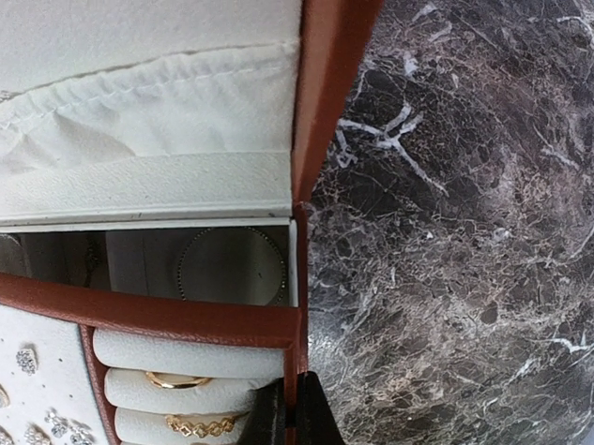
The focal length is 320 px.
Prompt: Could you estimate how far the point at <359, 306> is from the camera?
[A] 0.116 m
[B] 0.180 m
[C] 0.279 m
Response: B

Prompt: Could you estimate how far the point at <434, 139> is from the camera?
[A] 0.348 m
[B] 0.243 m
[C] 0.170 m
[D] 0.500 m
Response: C

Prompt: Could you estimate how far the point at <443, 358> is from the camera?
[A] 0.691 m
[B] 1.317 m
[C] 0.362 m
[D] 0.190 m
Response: D

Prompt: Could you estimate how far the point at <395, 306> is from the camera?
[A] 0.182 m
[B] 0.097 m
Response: A

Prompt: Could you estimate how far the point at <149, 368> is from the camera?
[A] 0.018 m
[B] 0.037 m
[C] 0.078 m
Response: C

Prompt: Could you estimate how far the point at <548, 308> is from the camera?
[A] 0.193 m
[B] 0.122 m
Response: A

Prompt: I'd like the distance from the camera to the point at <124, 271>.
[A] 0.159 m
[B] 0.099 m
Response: A

